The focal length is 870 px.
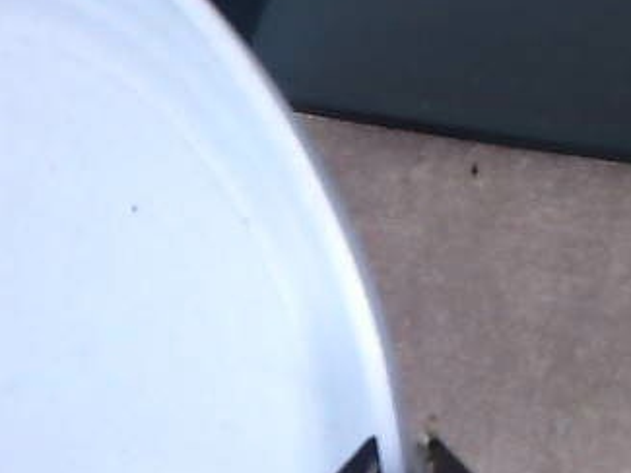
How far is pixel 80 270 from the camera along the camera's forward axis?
16.8cm

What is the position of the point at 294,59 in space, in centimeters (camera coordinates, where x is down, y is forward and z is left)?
(-7.6, 38.4, 0.9)

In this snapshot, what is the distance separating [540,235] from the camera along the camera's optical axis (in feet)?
1.071

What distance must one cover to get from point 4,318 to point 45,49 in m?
0.055

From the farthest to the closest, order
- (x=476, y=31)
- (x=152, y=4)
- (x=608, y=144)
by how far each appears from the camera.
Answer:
(x=476, y=31) → (x=608, y=144) → (x=152, y=4)

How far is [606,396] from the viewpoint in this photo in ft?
0.984

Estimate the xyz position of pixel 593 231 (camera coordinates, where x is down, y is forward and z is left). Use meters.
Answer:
(-0.002, 0.319, -0.103)

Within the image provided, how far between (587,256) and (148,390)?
0.202 meters

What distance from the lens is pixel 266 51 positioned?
390 mm

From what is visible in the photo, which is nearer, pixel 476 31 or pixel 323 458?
pixel 323 458

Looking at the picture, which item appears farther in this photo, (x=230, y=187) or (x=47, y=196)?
(x=47, y=196)

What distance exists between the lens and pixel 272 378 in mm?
153

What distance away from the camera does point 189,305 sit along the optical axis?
0.520 feet

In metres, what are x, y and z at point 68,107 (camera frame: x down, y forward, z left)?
(-0.022, 0.160, 0.043)

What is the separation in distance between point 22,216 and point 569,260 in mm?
210

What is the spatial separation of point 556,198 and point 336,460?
0.686 ft

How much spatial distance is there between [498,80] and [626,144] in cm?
5.8

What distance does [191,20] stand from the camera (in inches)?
5.20

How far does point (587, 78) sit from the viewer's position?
1.095 feet

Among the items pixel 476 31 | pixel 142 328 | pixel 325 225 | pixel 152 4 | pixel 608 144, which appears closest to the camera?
pixel 325 225

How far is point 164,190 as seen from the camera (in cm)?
15.5

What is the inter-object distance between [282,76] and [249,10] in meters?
0.038

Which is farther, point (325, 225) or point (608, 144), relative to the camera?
point (608, 144)
